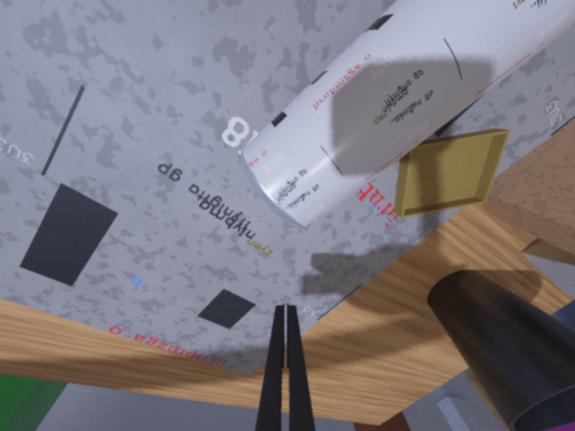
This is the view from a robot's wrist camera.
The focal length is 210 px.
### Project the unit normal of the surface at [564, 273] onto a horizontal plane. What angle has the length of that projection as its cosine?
About 0 degrees

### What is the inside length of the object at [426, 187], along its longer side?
About 6 centimeters

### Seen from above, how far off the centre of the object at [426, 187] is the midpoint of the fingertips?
About 13 centimeters

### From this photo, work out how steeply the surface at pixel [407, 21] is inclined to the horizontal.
About 51 degrees

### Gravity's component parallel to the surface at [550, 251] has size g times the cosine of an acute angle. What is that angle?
About 37 degrees

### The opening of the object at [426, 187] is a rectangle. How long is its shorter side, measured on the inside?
About 5 centimeters

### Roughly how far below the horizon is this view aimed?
About 62 degrees

